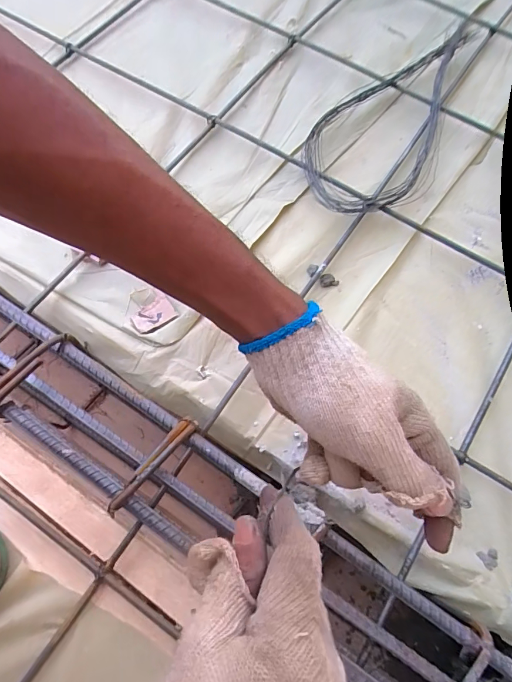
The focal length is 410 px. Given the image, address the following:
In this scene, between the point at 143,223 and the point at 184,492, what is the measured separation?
0.786ft

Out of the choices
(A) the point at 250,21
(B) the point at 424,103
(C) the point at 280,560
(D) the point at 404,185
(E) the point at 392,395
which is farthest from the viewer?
(A) the point at 250,21

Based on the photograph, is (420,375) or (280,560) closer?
(280,560)

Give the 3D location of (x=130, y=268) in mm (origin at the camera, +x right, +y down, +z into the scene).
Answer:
(-74, -43, 242)

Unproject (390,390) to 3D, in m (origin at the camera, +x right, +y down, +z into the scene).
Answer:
(0.078, 0.029, 0.239)

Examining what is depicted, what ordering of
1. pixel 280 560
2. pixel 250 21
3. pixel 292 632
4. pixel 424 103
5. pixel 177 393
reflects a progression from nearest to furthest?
1. pixel 292 632
2. pixel 280 560
3. pixel 177 393
4. pixel 424 103
5. pixel 250 21

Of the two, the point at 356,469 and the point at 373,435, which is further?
the point at 356,469

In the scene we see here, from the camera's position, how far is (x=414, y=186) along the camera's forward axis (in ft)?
1.646

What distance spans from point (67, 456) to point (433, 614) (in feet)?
1.068

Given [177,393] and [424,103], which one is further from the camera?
[424,103]

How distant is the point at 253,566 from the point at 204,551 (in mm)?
28

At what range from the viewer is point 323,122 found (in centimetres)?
53.7

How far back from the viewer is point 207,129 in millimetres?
542

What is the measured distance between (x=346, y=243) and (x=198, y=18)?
42.5cm

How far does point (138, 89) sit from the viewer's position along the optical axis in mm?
553

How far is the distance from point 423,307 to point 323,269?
122 mm

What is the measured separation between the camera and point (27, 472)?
39.5 centimetres

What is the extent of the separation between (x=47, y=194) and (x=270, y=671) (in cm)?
24.2

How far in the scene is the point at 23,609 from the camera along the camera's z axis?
0.346m

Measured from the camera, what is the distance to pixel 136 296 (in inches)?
18.43

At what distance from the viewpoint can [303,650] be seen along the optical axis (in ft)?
0.606

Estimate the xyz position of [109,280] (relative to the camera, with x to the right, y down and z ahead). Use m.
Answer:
(-0.172, -0.071, 0.480)

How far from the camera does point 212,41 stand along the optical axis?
1.997ft
